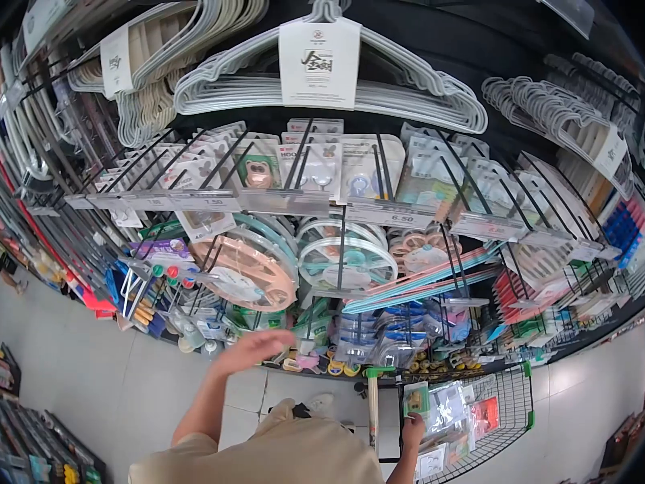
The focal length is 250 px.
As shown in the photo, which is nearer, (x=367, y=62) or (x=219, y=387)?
(x=219, y=387)

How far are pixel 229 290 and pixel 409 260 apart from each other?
0.576m

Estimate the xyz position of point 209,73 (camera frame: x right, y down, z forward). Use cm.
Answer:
(-14.8, -22.9, 25.1)

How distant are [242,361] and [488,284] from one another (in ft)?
3.849

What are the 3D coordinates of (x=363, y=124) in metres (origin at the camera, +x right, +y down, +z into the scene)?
(0.104, -0.294, 0.564)

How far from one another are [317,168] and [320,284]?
468 mm

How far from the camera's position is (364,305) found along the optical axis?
735mm

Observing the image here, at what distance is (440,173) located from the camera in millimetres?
436

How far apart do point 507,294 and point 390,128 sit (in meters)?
0.690

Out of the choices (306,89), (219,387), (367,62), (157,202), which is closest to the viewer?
(306,89)

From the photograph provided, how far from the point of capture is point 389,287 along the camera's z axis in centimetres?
72.3

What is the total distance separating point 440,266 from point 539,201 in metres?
0.398

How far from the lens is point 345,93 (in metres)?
0.258

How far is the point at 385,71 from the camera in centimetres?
41.5

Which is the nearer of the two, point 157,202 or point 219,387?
point 157,202

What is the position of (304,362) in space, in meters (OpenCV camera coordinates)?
(-0.089, 0.622, 1.170)

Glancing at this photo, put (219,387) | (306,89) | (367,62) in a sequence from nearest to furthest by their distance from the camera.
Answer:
(306,89), (219,387), (367,62)

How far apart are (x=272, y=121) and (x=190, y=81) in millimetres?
336

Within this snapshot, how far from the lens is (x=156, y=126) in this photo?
1.177ft

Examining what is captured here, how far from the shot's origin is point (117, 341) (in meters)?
1.445

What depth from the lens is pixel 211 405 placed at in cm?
35.6

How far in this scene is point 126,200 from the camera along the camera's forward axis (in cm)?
28.6
